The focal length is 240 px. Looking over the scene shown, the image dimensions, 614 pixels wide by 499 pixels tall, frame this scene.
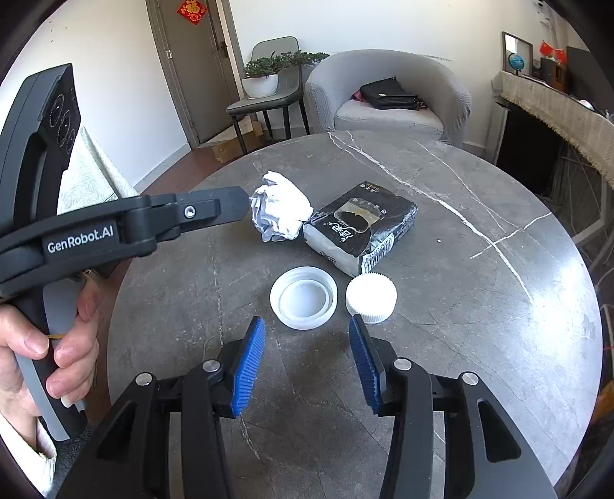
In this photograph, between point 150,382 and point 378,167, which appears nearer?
point 150,382

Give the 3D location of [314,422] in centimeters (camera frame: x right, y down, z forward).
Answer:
(0.4, 8.3, 9.9)

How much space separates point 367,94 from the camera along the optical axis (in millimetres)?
962

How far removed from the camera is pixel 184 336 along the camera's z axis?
5.55 inches

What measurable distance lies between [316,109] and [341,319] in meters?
0.978

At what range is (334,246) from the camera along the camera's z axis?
0.480 ft

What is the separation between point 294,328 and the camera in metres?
0.134

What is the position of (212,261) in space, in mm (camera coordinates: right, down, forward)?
(-77, 2, 183)

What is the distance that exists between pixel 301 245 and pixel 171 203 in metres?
0.111

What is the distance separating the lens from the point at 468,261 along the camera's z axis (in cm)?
14.6

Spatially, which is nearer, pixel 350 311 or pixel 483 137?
pixel 350 311

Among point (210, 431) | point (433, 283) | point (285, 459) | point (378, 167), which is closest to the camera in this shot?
point (210, 431)

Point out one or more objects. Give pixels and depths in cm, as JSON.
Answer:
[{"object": "black packet", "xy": [361, 227], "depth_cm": 14.6}, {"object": "table", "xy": [480, 307], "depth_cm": 12.2}]

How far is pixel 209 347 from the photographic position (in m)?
0.134

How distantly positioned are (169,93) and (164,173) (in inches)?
32.09

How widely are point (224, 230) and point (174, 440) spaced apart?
0.177m

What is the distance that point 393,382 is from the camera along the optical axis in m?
0.071

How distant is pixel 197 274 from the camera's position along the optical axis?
0.177m
